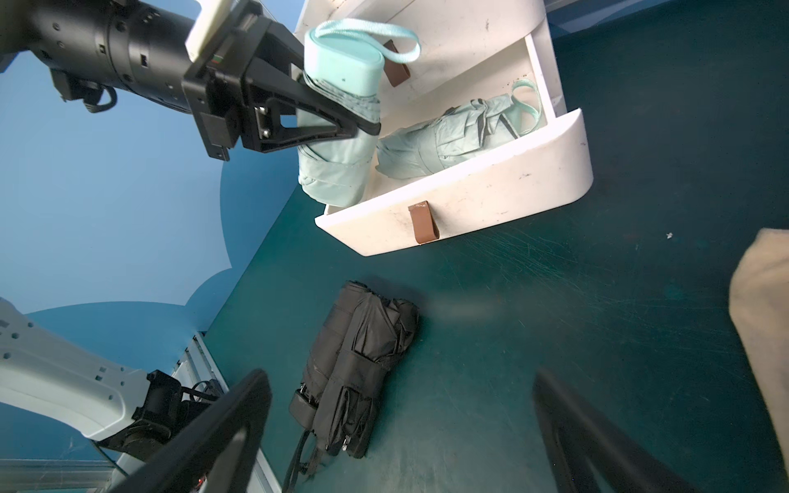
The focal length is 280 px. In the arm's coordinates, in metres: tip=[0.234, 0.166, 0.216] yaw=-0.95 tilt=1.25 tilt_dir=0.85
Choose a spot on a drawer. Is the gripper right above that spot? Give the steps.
Drawer: at (491, 192)
Where the gripper would land: (540, 452)
Offset right in the picture ≈ 0.036 m (as if seen from straight overhead; perspective puts the point's pixel left of the landing spot)
Offset up in the picture ≈ 0.166 m
Picture right, in the arm's axes = (cos(yaw), sin(yaw)) = (cos(-0.95), sin(-0.95)) = (0.582, -0.813)
Picture up, in the arm's axes = (-sin(yaw), cos(yaw)) = (0.813, 0.582)
Move = offset right · picture right + offset up · picture up = 0.036 · (0.582, -0.813) + 0.166 · (0.813, 0.582) = (0.156, 0.067) m
Target = tip + move = (0.234, 0.166) + (0.156, 0.067) = (0.390, 0.233) m
Distance to move = √(0.156² + 0.067²) = 0.170 m
Lined up (within 0.02 m)? 0.170 ≥ 0.02, so no
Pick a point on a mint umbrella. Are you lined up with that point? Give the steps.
Mint umbrella: at (337, 171)
Where the gripper would land: (540, 452)
Offset right in the picture ≈ -0.084 m
Offset up in the picture ≈ 0.199 m
Picture right, in the arm's axes = (cos(yaw), sin(yaw)) = (cos(-0.95), sin(-0.95)) = (0.582, -0.813)
Picture up, in the arm's axes = (-sin(yaw), cos(yaw)) = (0.813, 0.582)
Move = offset right · picture right + offset up · picture up = -0.084 · (0.582, -0.813) + 0.199 · (0.813, 0.582) = (0.113, 0.184) m
Target = tip + move = (0.234, 0.166) + (0.113, 0.184) = (0.347, 0.350) m
Distance to move = √(0.113² + 0.184²) = 0.216 m
Lined up (within 0.02 m)? 0.216 ≥ 0.02, so no
